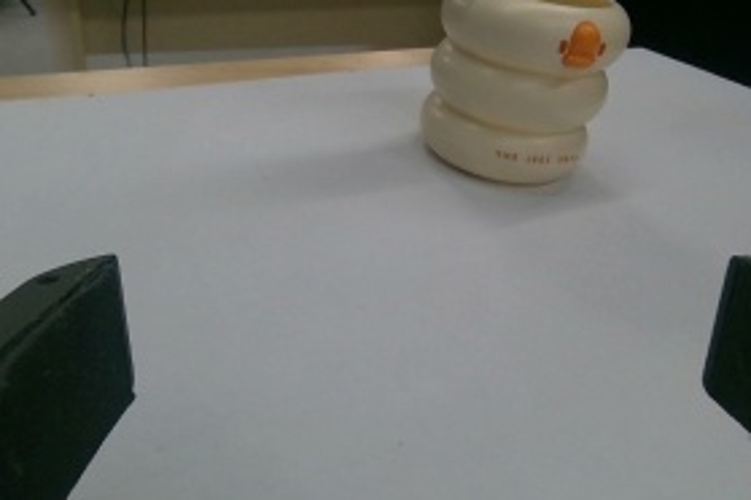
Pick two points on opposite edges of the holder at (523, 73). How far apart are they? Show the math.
Physical span ≈ 10.0 cm
Opposite edges: (433, 53), (603, 104)
Apparent span = √((603 − 433)² + (104 − 53)²) = 177 px
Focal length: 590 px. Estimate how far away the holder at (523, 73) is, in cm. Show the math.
Depth = focal length × physical span ÷ apparent span = 590 × 10.0 ÷ 177 = 33.3 cm
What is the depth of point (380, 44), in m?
1.83
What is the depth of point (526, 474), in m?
0.18
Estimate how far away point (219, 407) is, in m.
0.19
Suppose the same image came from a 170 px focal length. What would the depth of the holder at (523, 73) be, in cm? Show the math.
Depth = focal length × physical span ÷ apparent span = 170 × 10.0 ÷ 177 = 9.6 cm
